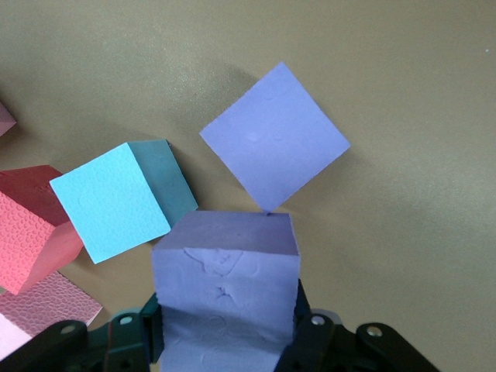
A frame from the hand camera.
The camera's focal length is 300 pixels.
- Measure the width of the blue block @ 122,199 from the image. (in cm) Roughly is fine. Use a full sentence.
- The blue block @ 122,199 measures 8 cm across.
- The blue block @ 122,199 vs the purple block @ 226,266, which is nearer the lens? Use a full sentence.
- Looking at the blue block @ 122,199 and the purple block @ 226,266, the camera sits closer to the purple block.
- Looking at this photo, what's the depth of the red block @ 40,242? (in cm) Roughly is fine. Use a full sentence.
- Measured from the camera, the red block @ 40,242 is 19 cm away.
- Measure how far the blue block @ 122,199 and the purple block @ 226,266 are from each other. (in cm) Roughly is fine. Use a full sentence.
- The straight-line distance between the blue block @ 122,199 and the purple block @ 226,266 is 10 cm.
